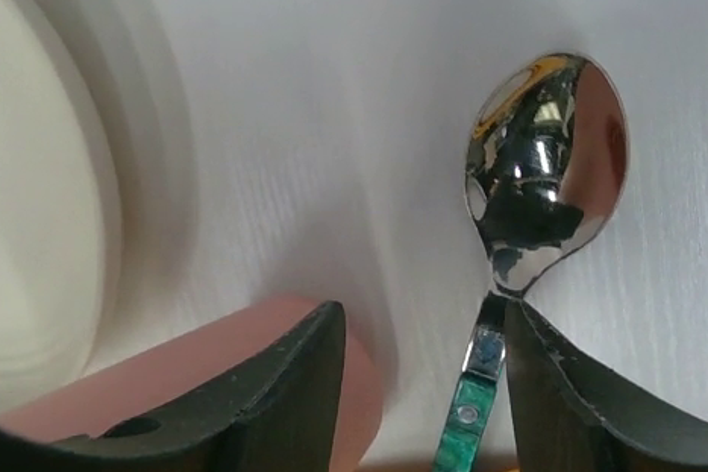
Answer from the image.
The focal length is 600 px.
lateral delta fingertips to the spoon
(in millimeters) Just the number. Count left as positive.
-30
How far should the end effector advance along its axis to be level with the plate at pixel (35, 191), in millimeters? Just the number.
67
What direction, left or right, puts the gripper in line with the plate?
left
